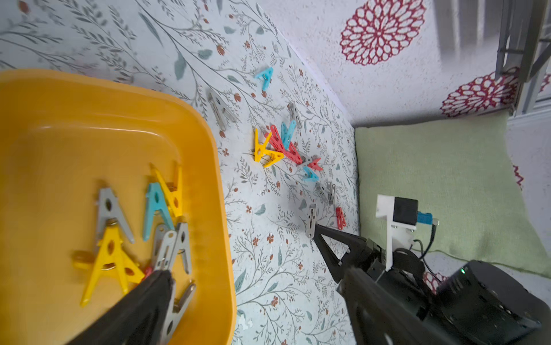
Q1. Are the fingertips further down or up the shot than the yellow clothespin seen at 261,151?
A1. down

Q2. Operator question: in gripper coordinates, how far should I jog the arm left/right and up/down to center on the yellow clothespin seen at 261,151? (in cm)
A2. left: 0.1cm, down: 3.4cm

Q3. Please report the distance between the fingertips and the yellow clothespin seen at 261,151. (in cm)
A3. about 25.2cm

